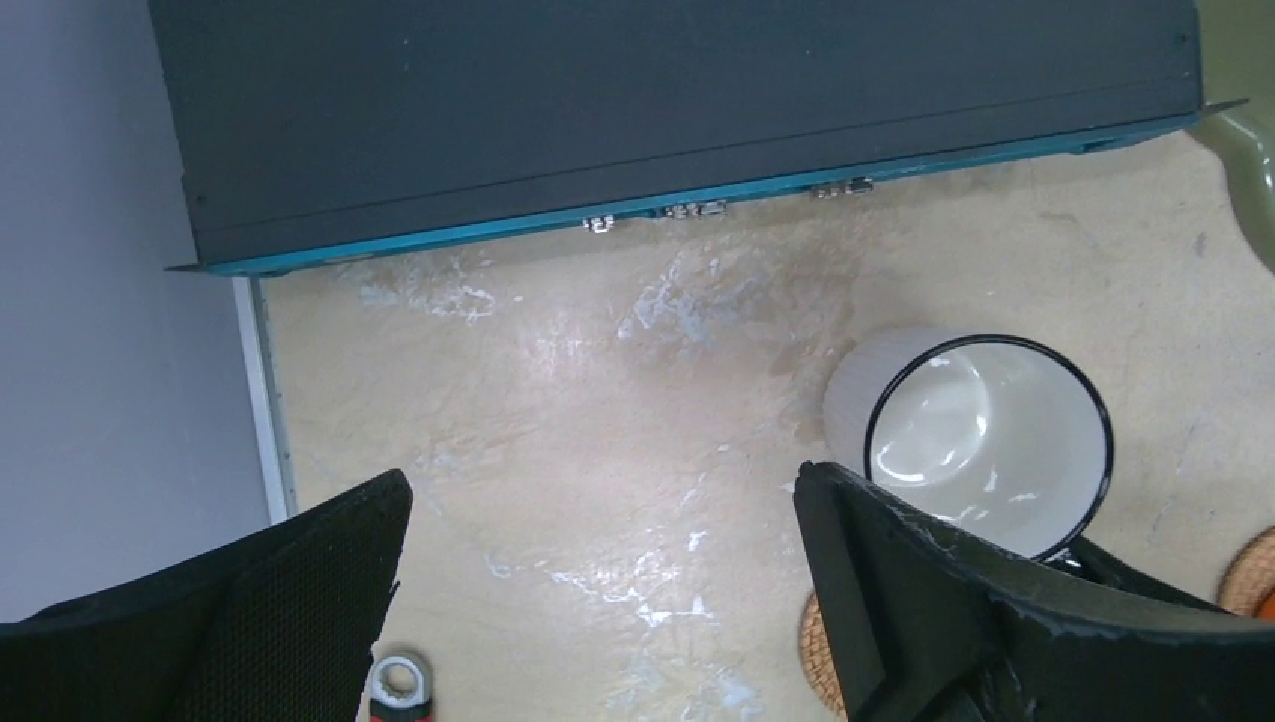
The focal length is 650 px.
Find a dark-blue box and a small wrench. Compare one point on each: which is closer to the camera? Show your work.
Dark-blue box: pixel (677, 104), depth: about 27.6 cm
Small wrench: pixel (397, 685), depth: about 35.3 cm
Compare the depths: 27.6 < 35.3
Closer to the camera: dark-blue box
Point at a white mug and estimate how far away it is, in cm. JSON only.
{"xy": [985, 438], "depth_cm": 32.5}
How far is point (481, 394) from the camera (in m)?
0.339
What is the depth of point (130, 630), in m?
0.065
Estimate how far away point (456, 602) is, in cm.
35.3
